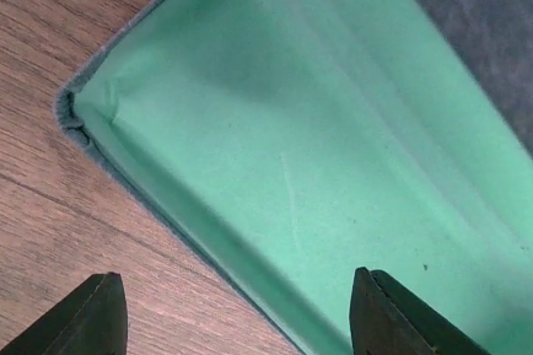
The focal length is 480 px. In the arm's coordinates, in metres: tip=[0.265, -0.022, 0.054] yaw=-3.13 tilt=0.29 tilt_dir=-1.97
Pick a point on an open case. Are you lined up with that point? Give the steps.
Open case: at (330, 146)
Going straight down, the gripper lands at: (221, 217)
Error right in the picture ≈ 0.033 m
Error up in the picture ≈ 0.020 m
Picture right, in the arm's axes = (cos(yaw), sin(yaw)) = (cos(-3.13), sin(-3.13)) = (-1.000, -0.012)
Picture up, in the arm's axes = (-sin(yaw), cos(yaw)) = (0.012, -1.000)
Move = error right × picture right + error up × picture up = 0.033 × (-1.000, -0.012) + 0.020 × (0.012, -1.000) = (-0.033, -0.020) m
Goal = tip + move = (0.265, -0.022) + (-0.033, -0.020) = (0.232, -0.042) m
Distance to move = √((-0.033)² + (-0.020)²) = 0.039 m
Lined up (within 0.02 m)? 0.039 ≥ 0.02, so no
